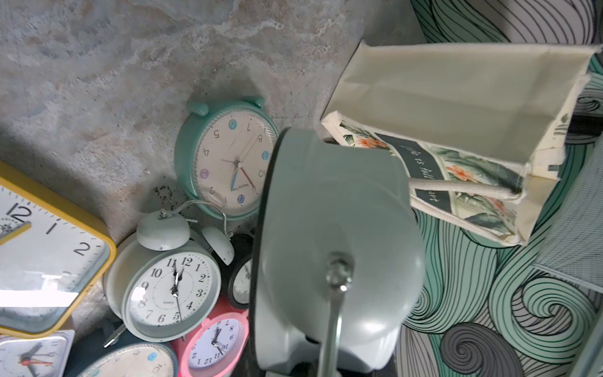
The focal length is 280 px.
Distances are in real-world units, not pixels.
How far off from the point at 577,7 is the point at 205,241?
2.049 feet

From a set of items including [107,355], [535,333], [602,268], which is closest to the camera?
[107,355]

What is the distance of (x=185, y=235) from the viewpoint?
10.44 inches

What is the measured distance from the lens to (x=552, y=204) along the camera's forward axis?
2.197ft

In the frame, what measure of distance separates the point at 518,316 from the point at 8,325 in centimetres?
87.5

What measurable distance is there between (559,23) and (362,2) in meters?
0.331

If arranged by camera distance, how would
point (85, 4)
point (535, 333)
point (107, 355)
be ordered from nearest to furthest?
point (85, 4)
point (107, 355)
point (535, 333)

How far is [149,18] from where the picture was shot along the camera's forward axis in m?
0.251

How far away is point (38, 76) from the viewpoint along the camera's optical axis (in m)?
0.206

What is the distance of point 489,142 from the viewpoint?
1.010 feet

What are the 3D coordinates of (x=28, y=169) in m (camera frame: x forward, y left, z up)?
(0.211, 0.222, 0.015)

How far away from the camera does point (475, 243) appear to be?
0.740 meters

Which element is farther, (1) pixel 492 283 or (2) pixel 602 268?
(1) pixel 492 283

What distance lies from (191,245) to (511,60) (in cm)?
38.6

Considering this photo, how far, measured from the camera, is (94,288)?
0.265 metres

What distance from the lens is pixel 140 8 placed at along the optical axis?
0.245m

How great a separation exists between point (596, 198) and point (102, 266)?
816 millimetres

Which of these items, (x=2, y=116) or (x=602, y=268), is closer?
(x=2, y=116)

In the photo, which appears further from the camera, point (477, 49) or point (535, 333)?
point (535, 333)

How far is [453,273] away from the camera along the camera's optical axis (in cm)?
74.8

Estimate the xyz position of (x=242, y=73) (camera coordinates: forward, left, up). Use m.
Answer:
(0.330, 0.069, 0.123)

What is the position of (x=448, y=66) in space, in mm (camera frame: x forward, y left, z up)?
(368, -176, 137)

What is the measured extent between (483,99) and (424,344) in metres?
0.641
